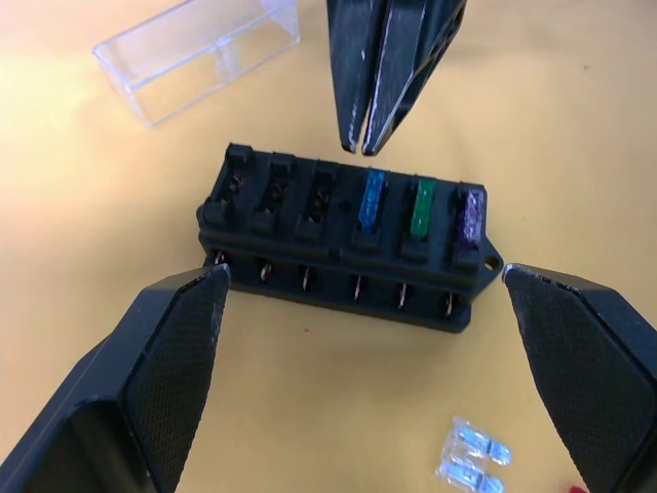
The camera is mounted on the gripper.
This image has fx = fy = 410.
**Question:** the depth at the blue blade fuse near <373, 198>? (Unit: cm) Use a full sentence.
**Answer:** The range from the camera to the blue blade fuse near <373, 198> is 12.9 centimeters.

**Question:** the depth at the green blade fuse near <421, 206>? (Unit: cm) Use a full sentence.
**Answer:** The range from the camera to the green blade fuse near <421, 206> is 12.8 centimeters.

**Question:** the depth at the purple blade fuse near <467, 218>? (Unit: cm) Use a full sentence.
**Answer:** The range from the camera to the purple blade fuse near <467, 218> is 12.6 centimeters.

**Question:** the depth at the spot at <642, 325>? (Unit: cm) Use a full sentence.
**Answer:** The range from the camera to the spot at <642, 325> is 6.6 centimeters.

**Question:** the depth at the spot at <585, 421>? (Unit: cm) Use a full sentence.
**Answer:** The range from the camera to the spot at <585, 421> is 7.1 centimeters.

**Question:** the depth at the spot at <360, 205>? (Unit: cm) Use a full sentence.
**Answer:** The range from the camera to the spot at <360, 205> is 13.2 centimeters.

